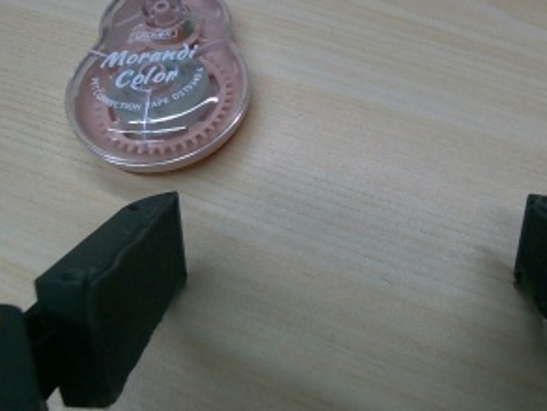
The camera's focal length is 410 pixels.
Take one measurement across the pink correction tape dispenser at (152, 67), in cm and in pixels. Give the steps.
Actual span ≈ 4.9 cm
Opposite edges: (98, 40), (243, 113)
Span in pixels = √((243 - 98)² + (113 - 40)²) = 162 px
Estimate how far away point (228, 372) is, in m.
0.091
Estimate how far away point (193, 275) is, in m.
0.102
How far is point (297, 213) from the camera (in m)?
0.110
